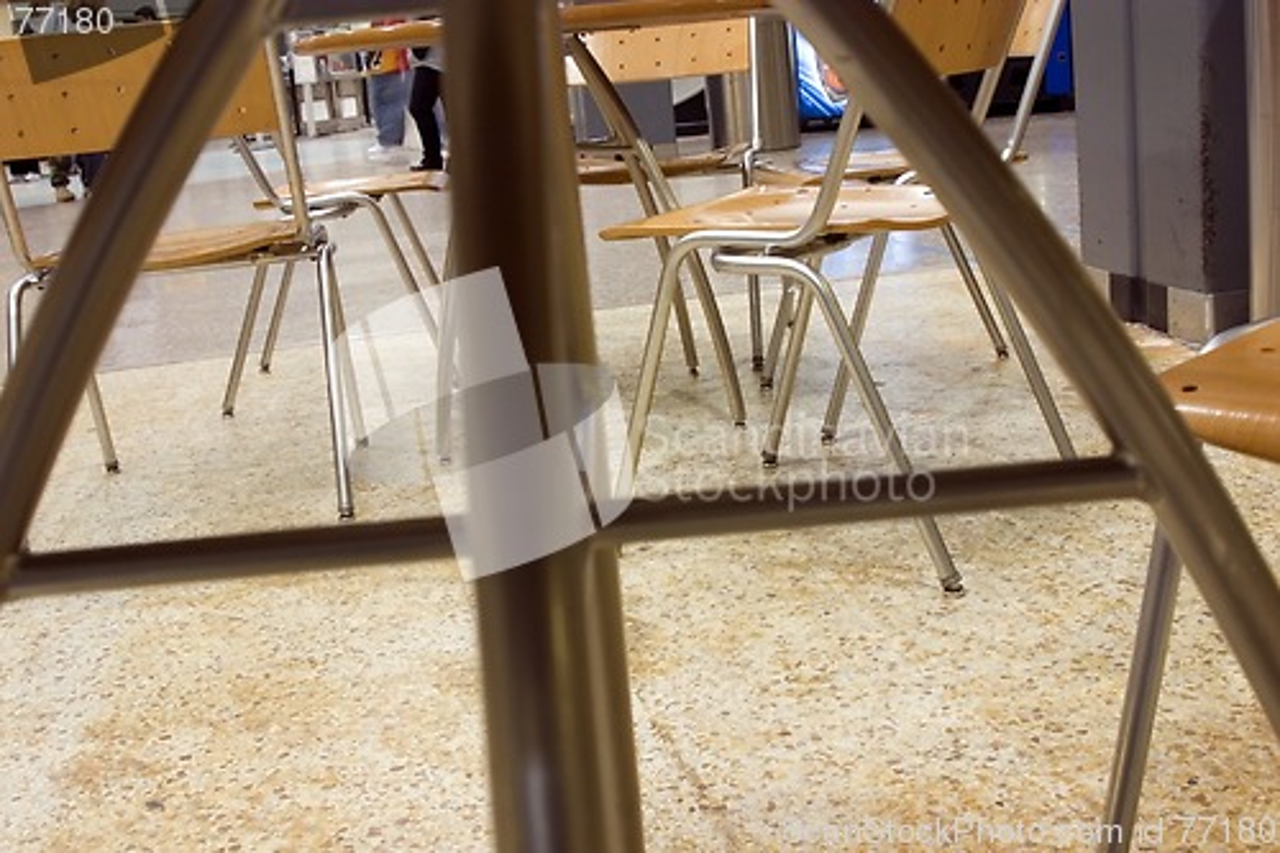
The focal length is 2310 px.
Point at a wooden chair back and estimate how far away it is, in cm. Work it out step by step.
Position in the image: (669, 52)
Endpoints: (567, 62), (748, 44)
Size in pixels = sqrt((748 - 567)**2 + (62 - 44)**2) = 182 px
Actual size ~ 32.3 cm
Depth = focal length * actual size / size in pixels = 2310 * 32.3 / 182 = 410.0 cm
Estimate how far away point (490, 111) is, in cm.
149.5
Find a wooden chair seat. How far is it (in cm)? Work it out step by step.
Position in the image: (794, 211)
Endpoints: (600, 234), (940, 206)
Size in pixels = sqrt((940 - 600)**2 + (234 - 206)**2) = 341 px
Actual size ~ 43.3 cm
Depth = focal length * actual size / size in pixels = 2310 * 43.3 / 341 = 293.3 cm
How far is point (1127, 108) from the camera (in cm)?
375.6
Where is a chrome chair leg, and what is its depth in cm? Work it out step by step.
Position in the image: (861, 380)
Endpoints: (766, 257), (961, 590)
Size in pixels = sqrt((961 - 766)**2 + (590 - 257)**2) = 386 px
Actual size ~ 46.4 cm
Depth = focal length * actual size / size in pixels = 2310 * 46.4 / 386 = 277.7 cm
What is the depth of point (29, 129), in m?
3.124
